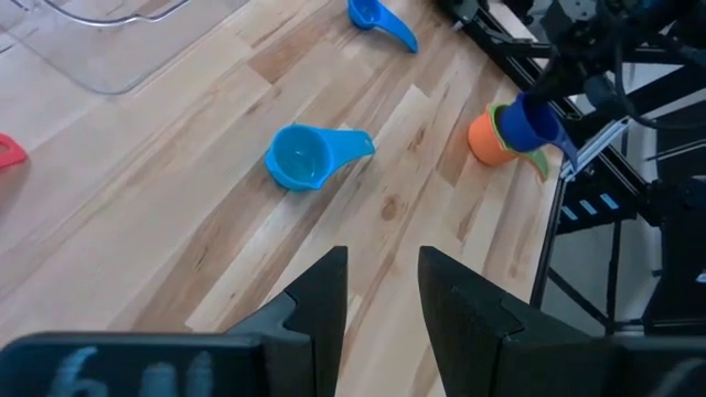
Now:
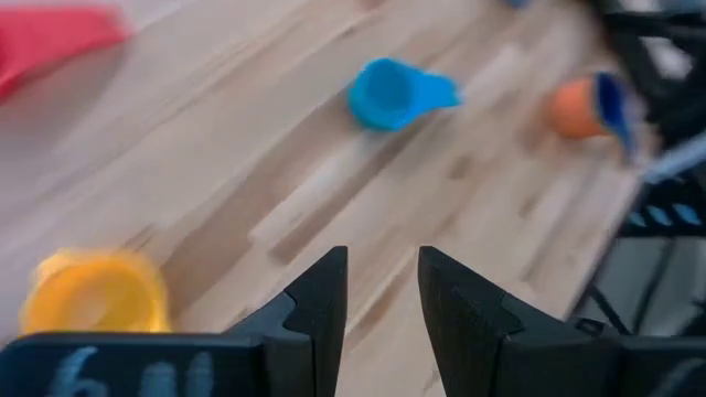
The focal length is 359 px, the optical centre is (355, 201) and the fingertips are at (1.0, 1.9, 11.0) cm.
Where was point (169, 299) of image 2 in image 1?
out of view
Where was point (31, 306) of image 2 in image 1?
out of view
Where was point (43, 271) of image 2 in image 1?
out of view
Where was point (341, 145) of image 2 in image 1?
[267, 212]
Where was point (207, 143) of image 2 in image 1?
[128, 241]
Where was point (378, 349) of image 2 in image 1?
out of view
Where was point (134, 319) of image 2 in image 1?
out of view
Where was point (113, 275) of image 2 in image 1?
out of view
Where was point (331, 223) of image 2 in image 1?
[273, 288]
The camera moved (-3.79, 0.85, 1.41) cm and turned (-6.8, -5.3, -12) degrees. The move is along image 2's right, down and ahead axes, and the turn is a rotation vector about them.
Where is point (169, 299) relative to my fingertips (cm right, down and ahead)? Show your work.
Match in image 1: out of view, so can't triangulate
Depth by eye ~ 27.3 cm
Right of the camera ~ -14.3 cm
Down from the camera ~ 7.5 cm
From the fingertips = (right, down, depth) - fingertips = (-14.3, 7.5, 27.3) - (1.0, 1.9, 11.0) = (-15.3, 5.6, 16.3) cm
If I closed now, would that point be between the fingertips? no
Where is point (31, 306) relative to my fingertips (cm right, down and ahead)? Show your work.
Match in image 1: out of view, so can't triangulate
Depth by eye ~ 22.3 cm
Right of the camera ~ -20.4 cm
Down from the camera ~ 6.6 cm
From the fingertips = (right, down, depth) - fingertips = (-20.4, 6.6, 22.3) - (1.0, 1.9, 11.0) = (-21.4, 4.7, 11.3) cm
If I closed now, would that point be between the fingertips? no
